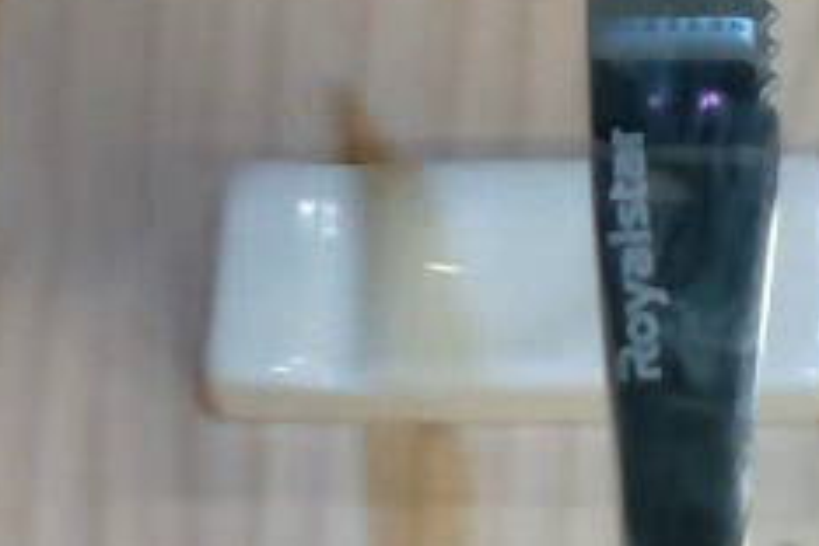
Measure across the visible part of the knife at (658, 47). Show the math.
Physical span: about 1.4 cm
Edges: (589, 50), (771, 44)
Apparent span = sqrt((771 - 589)^2 + (50 - 44)^2) = 182 px
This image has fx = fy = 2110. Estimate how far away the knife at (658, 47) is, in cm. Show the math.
Depth = focal length * physical span / apparent span = 2110 * 1.4 / 182 = 16.2 cm
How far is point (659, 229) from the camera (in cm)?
17.4
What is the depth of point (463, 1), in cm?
38.7
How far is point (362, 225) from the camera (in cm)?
36.0
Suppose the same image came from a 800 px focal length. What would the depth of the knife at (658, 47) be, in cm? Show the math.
Depth = focal length * physical span / apparent span = 800 * 1.4 / 182 = 6.2 cm
